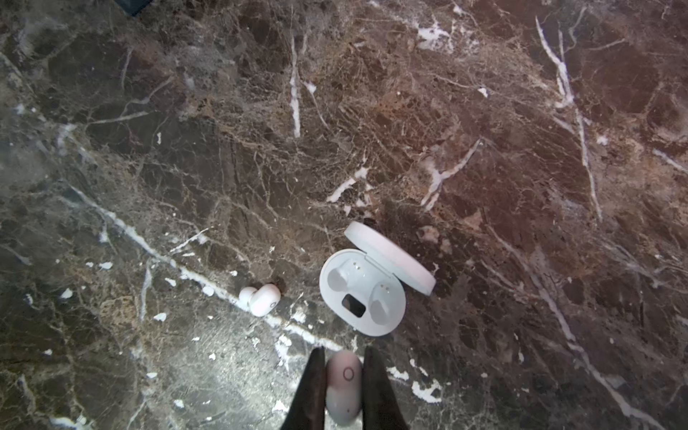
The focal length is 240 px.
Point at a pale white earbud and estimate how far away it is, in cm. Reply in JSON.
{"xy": [344, 387], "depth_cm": 7.0}
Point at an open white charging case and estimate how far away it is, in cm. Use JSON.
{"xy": [363, 294], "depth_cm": 15.6}
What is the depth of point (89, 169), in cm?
18.6
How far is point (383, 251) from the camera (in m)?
0.126
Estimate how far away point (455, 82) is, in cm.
20.1
